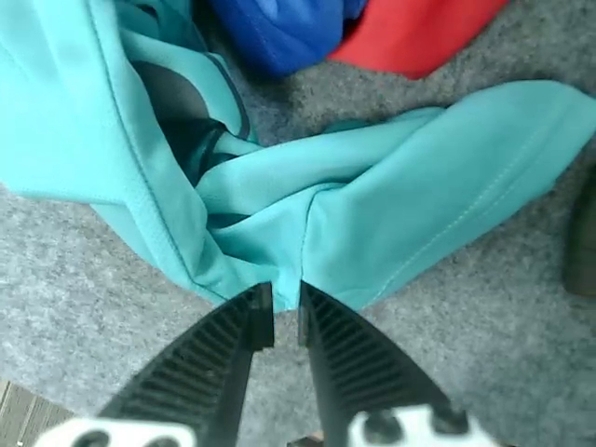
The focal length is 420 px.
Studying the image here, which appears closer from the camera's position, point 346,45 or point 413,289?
point 346,45

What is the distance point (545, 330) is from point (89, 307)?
216 mm

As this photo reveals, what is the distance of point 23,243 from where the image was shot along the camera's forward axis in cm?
21.1

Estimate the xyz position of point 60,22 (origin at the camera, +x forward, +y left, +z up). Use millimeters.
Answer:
(109, 61, 52)

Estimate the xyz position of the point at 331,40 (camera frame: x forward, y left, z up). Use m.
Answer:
(0.131, -0.011, 0.057)

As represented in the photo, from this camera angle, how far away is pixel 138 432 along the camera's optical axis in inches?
2.88

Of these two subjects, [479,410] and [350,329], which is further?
[479,410]

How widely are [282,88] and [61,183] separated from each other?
3.71 inches

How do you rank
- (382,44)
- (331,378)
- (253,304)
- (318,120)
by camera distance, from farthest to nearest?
(318,120), (382,44), (253,304), (331,378)

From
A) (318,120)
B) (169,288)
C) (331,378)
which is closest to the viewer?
(331,378)

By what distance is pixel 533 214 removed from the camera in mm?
177

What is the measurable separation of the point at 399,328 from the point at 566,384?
0.259ft

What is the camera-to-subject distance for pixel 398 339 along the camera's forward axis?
192 millimetres

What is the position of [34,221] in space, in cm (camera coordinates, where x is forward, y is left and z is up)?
(20.8, 12.9, 0.2)

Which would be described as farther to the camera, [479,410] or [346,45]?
[479,410]

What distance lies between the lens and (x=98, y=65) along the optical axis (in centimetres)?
11.0

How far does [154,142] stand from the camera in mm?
126

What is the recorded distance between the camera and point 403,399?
0.08 metres

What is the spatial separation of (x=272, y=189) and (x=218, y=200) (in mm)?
20

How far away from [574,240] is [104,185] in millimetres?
180

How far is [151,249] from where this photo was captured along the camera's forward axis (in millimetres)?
131

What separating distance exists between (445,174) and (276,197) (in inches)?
2.37

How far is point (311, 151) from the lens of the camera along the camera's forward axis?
0.15m
